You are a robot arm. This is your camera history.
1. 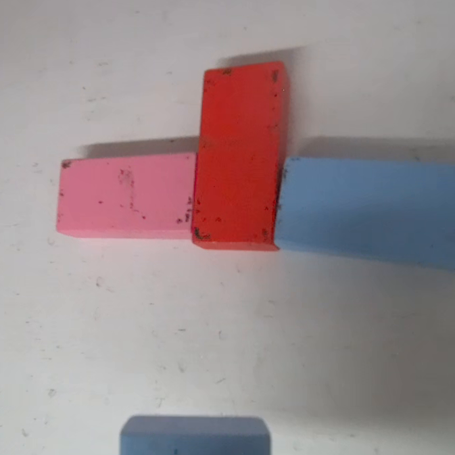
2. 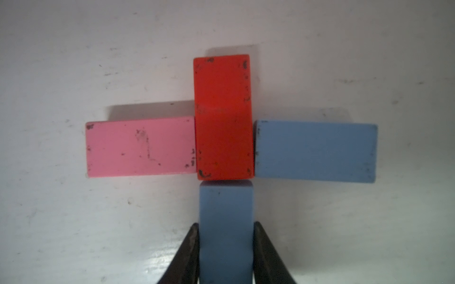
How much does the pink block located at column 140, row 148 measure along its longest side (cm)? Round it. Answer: 6 cm
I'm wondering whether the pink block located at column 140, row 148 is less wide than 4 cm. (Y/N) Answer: Y
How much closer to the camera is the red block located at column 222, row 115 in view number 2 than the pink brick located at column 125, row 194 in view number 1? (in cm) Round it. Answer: 9 cm
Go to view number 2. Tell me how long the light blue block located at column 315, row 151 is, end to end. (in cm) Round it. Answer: 6 cm
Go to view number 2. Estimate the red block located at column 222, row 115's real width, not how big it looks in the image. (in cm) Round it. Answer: 3 cm
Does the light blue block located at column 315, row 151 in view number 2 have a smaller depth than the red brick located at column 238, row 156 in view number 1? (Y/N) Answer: Y
